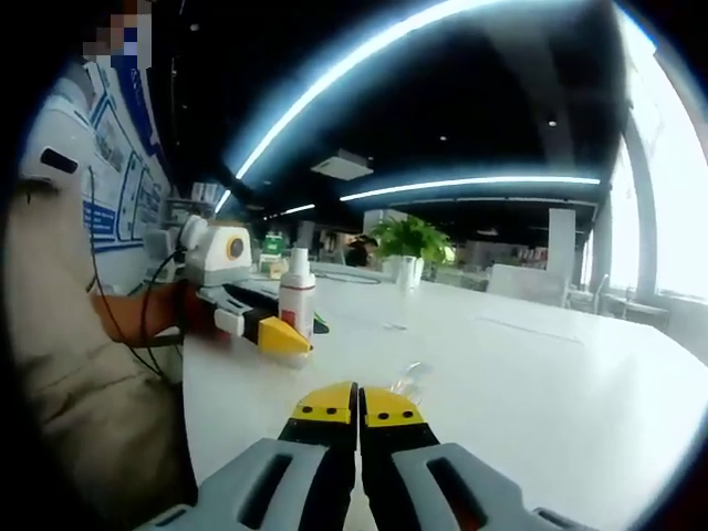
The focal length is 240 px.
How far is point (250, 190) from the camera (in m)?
4.880
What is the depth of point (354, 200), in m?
5.444
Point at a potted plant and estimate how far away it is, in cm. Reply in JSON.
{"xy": [409, 237], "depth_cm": 95.6}
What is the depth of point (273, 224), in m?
5.368
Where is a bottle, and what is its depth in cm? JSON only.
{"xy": [295, 298], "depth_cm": 20.2}
